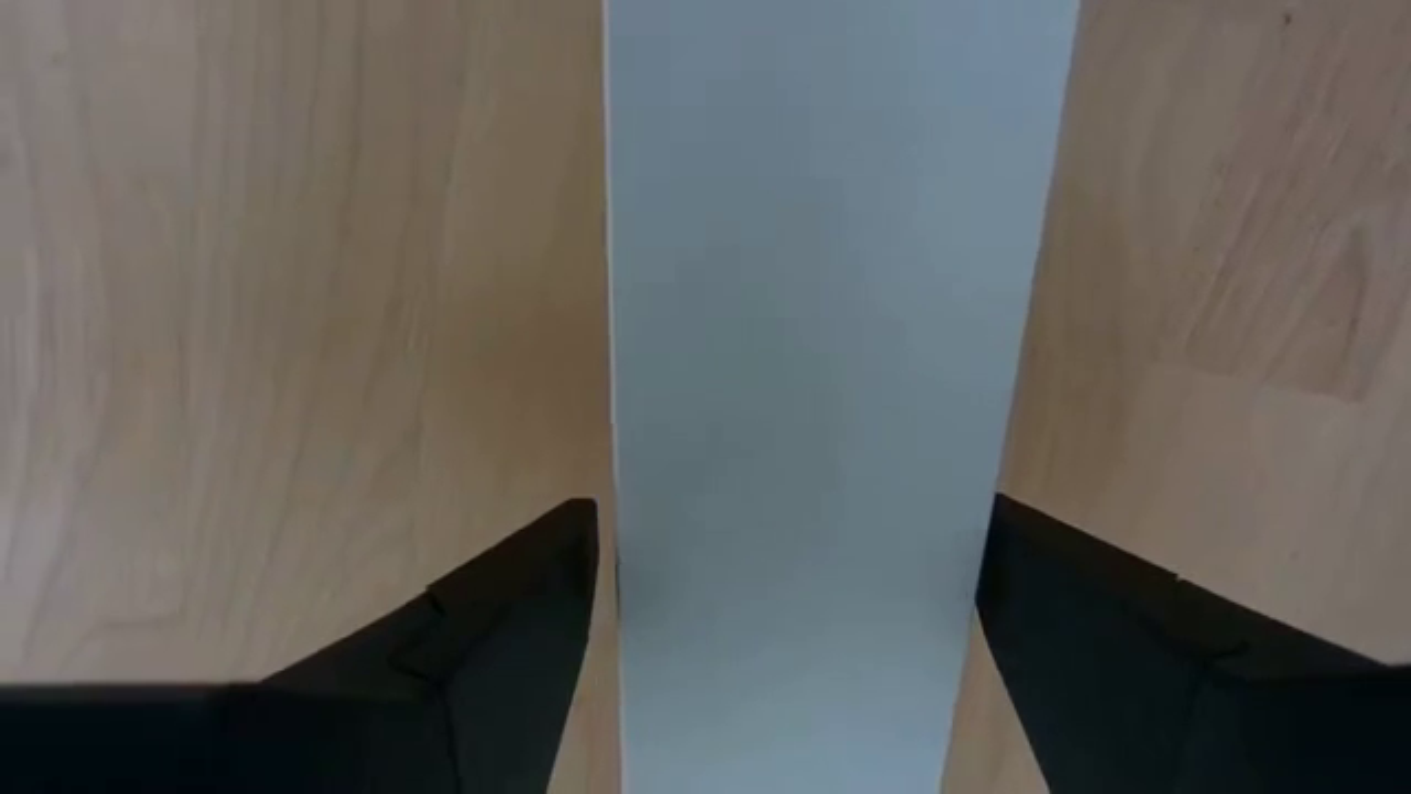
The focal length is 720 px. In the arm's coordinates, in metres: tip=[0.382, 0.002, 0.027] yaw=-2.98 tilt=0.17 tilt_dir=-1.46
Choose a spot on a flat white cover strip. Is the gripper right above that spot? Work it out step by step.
Flat white cover strip: at (827, 331)
Spot straight below the gripper: (777, 529)
Gap right in the image ≈ 0.003 m
Gap up in the image ≈ 0.032 m
Image right, in the arm's axes = (cos(yaw), sin(yaw)) = (cos(-2.98), sin(-2.98)) = (-0.987, -0.161)
Image up, in the arm's axes = (-sin(yaw), cos(yaw)) = (0.161, -0.987)
Move = gap right * image right + gap up * image up = 0.003 * (-0.987, -0.161) + 0.032 * (0.161, -0.987) = (0.002, -0.032) m
Target = tip + move = (0.382, 0.002) + (0.002, -0.032) = (0.384, -0.030) m
Length of the move = sqrt(0.002^2 + (-0.032)^2) = 0.032 m
Lined up (within 0.02 m)? 0.032 >= 0.02, so no
